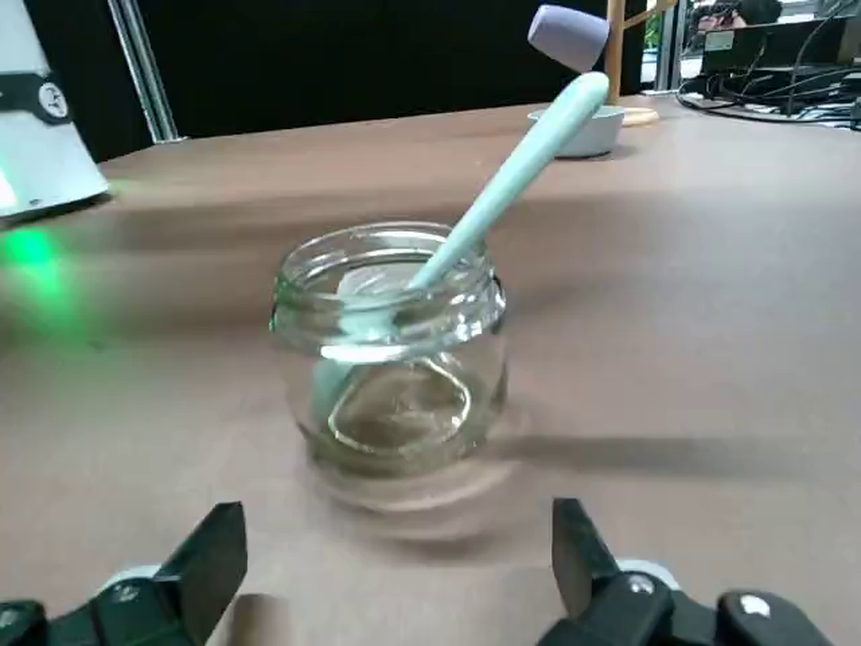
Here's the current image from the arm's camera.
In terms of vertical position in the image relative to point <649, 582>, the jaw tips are further up.
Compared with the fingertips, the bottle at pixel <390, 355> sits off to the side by 0.4 centimetres left.
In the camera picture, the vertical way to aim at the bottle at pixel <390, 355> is up.
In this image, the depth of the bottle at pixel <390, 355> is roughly 15.8 centimetres.
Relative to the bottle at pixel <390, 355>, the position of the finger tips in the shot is lower.
